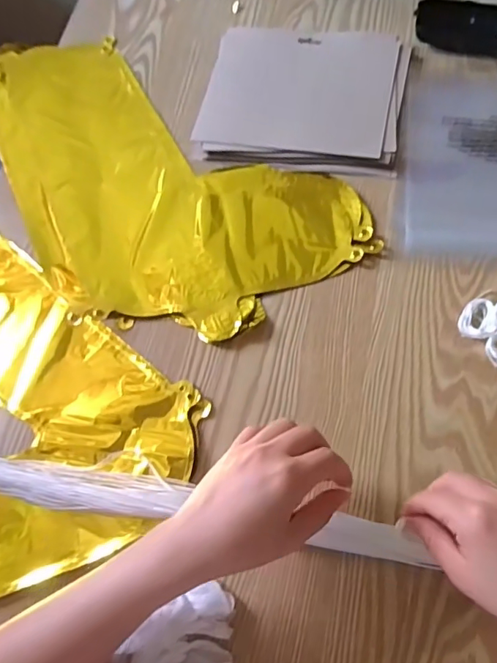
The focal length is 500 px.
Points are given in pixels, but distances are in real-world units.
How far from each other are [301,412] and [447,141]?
322 millimetres

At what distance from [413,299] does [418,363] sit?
0.06 m

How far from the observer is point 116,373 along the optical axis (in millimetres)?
440

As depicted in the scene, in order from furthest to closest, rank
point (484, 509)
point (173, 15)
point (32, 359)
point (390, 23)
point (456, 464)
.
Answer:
point (173, 15)
point (390, 23)
point (32, 359)
point (456, 464)
point (484, 509)

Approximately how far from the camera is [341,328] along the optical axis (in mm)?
431

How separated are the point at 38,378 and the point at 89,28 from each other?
459mm

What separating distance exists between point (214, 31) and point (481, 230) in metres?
0.41

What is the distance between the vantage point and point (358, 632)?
320 millimetres

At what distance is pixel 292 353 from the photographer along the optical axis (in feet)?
1.41

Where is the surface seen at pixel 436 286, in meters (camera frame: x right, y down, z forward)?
(0.170, -0.040, 0.436)

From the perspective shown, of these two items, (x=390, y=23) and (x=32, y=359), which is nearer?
(x=32, y=359)

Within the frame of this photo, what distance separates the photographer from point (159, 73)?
0.63 metres

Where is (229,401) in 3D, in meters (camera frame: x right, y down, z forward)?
(-0.014, 0.060, 0.419)

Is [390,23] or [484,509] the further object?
[390,23]

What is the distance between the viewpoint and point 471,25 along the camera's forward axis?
1.843 feet

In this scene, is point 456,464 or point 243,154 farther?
point 243,154

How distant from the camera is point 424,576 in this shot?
1.072 ft

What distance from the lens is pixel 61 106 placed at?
2.005 feet

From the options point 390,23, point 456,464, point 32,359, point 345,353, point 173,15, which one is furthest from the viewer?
point 173,15

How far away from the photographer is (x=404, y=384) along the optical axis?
398 mm

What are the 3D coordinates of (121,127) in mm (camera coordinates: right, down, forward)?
(-130, -213, 587)

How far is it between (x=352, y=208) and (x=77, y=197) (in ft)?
0.90

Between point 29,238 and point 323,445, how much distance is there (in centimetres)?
36.3
